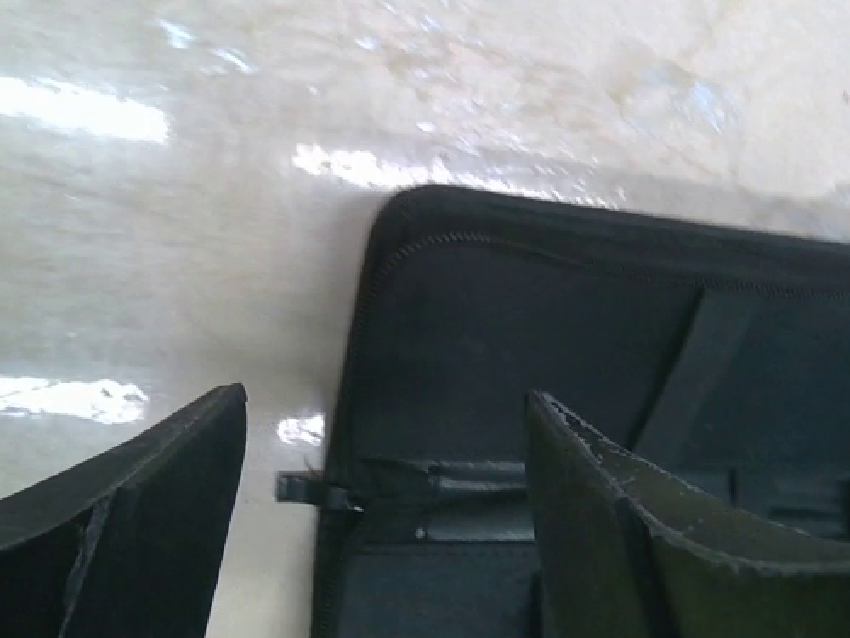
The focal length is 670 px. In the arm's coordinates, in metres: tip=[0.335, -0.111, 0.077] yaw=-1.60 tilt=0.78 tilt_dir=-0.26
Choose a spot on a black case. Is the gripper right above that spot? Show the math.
Black case: pixel (772, 368)
Going straight down, the gripper lands at: (353, 368)
Error right in the image ~ 0.142 m
Error up in the image ~ -0.006 m
Image right, in the arm's axes = (cos(yaw), sin(yaw)) = (cos(-1.60), sin(-1.60)) = (-0.029, -1.000)
Image up, in the arm's axes = (-sin(yaw), cos(yaw)) = (1.000, -0.029)
Move = error right * image right + error up * image up = 0.142 * (-0.029, -1.000) + (-0.006) * (1.000, -0.029) = (-0.010, -0.142) m
New position = tip + move = (0.335, -0.111) + (-0.010, -0.142) = (0.325, -0.253) m
Length of the move = sqrt((-0.010)**2 + (-0.142)**2) = 0.142 m
Lined up (within 0.02 m)? 0.142 >= 0.02, so no
